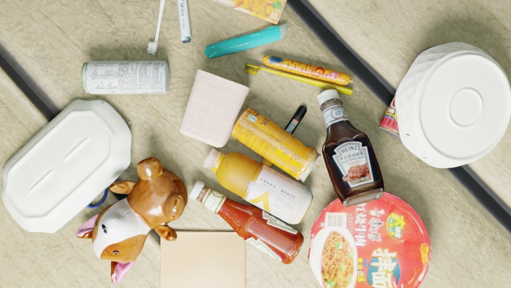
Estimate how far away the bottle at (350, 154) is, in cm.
98.4
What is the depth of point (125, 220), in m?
0.944
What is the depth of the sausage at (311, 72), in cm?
103.8
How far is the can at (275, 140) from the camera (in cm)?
100.4
